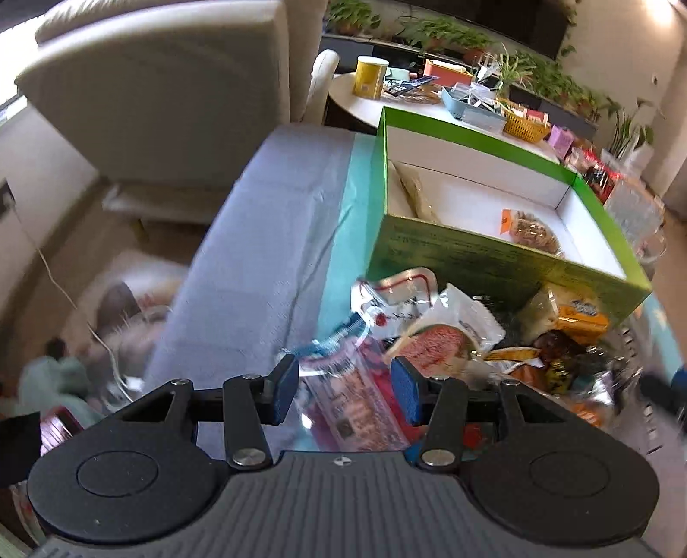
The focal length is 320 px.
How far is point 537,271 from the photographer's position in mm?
203

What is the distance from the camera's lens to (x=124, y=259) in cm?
81.6

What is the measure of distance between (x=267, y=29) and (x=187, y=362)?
0.388 m

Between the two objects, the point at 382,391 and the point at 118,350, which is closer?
the point at 382,391

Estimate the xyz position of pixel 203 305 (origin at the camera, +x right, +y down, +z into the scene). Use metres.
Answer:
(-0.096, 0.018, 0.206)

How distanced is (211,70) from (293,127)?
0.534ft

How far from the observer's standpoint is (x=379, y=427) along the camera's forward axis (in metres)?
0.130

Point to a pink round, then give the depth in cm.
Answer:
[442,338], 17.7 cm

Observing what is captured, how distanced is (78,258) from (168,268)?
1.289 feet

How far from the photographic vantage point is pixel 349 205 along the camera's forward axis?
30.0 centimetres

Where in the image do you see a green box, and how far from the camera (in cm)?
(472, 256), 20.2 cm

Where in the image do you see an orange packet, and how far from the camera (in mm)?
(579, 317), 191 mm

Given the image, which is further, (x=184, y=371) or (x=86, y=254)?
(x=86, y=254)

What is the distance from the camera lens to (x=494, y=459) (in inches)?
2.14

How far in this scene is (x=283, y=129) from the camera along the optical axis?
0.390 m

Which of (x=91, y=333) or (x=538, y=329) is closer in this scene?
(x=538, y=329)

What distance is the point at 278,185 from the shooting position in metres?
0.305

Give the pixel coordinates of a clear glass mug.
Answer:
(651, 249)

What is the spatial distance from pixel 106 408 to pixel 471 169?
856mm

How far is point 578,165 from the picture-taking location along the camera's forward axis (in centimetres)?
79.5

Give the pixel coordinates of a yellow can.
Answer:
(370, 76)

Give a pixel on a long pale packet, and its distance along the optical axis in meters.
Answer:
(414,192), 0.310 meters

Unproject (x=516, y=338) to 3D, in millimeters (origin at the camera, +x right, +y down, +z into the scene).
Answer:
(125, 42, 207)
